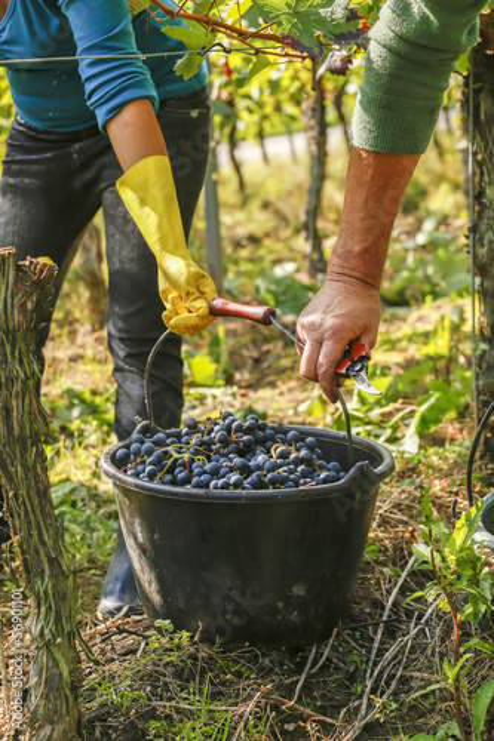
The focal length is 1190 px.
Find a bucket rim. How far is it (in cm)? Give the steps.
Position in the image: (263, 494)
Edge pixels: (114, 485), (393, 467)
Apparent size = √((393 − 114)² + (485 − 467)²) = 280 px
Real size ≈ 35.5 cm
Distance = focal length × real size / apparent size = 1190 × 35.5 / 280 = 150.9 cm
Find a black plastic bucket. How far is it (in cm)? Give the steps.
Position in the image: (251, 550)
Edge pixels: (132, 568), (367, 529)
Apparent size = √((367 − 132)² + (568 − 529)²) = 238 px
Real size ≈ 30.9 cm
Distance = focal length × real size / apparent size = 1190 × 30.9 / 238 = 154.5 cm
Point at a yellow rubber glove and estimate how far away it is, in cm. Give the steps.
Position in the image: (168, 245)
Edge pixels: (140, 160), (198, 332)
Apparent size = √((198 − 140)² + (332 − 160)²) = 182 px
Real size ≈ 24.4 cm
Distance = focal length × real size / apparent size = 1190 × 24.4 / 182 = 159.5 cm
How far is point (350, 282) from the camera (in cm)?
143.2
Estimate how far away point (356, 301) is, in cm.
141.8
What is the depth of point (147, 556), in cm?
160.4
